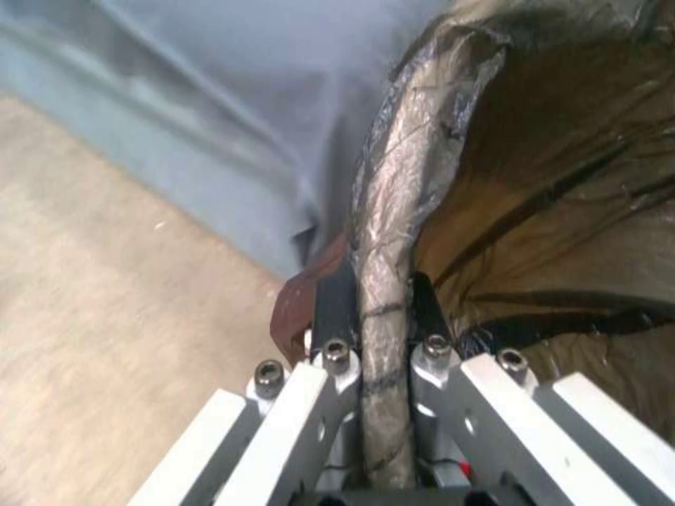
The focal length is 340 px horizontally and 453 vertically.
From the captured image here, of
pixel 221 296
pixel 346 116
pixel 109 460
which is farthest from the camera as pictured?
pixel 221 296

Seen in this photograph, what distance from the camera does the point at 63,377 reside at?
1.326ft

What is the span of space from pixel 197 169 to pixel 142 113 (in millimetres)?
84

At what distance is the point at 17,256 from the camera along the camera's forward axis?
0.488 meters

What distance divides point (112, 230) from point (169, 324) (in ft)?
0.567

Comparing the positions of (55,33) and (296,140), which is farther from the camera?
(55,33)

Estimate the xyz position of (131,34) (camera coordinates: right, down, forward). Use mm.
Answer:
(-186, -153, 311)

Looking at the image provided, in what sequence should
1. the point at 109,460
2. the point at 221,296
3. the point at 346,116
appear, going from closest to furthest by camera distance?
the point at 346,116 → the point at 109,460 → the point at 221,296

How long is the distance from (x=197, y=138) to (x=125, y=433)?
0.257 metres

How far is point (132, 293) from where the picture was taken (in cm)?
46.9

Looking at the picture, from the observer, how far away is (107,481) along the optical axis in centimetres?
35.3

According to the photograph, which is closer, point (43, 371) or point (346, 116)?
point (346, 116)

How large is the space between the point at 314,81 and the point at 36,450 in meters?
0.406

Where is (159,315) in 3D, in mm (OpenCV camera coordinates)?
(-233, 57, 455)

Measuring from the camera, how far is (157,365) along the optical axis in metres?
0.420

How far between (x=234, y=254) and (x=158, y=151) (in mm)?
148

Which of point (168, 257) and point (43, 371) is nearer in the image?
point (43, 371)

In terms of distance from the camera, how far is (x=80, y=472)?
35.5cm

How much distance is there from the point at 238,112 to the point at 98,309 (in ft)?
1.039

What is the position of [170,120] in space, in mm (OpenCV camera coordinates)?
(-190, -119, 395)

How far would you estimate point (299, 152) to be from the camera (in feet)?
0.895

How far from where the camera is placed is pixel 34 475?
35.1 cm

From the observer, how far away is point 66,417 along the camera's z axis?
1.252ft
